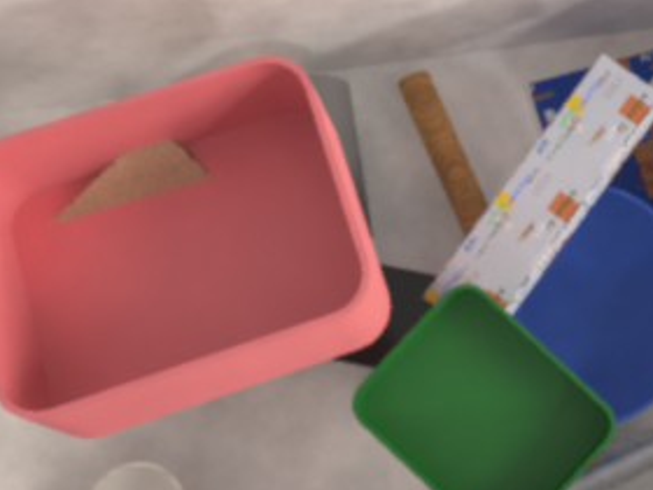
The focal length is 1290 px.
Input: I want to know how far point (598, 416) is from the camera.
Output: I'd say 0.768 metres.
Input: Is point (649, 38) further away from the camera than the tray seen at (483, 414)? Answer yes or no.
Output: Yes.
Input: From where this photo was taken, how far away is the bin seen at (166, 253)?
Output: Close to 0.786 metres.
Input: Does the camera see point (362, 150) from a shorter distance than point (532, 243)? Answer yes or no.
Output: No.
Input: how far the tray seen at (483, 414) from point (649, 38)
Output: Close to 0.357 metres.
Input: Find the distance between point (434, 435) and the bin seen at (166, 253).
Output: approx 0.191 metres
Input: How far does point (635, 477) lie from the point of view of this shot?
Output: It's 0.878 metres away.
